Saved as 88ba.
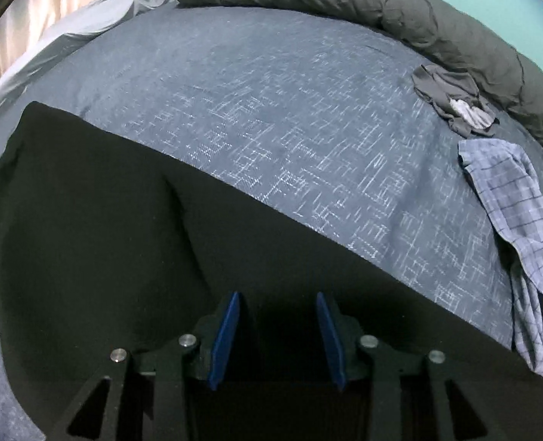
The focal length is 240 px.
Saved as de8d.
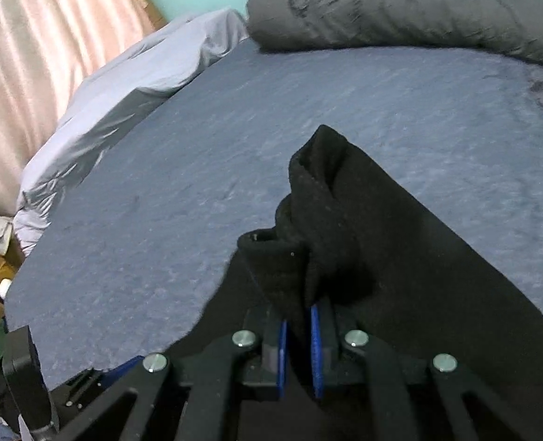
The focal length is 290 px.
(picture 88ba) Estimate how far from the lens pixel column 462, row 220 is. 5.7 inches
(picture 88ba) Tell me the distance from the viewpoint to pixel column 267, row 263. 5.0 inches
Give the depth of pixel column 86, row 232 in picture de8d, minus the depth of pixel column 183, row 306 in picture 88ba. 14.7 inches
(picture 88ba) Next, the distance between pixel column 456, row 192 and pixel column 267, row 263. 6.8 inches
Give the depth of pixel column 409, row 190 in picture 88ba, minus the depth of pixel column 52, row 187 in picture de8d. -18.4 inches
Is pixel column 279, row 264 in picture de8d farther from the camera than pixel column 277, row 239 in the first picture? Nope
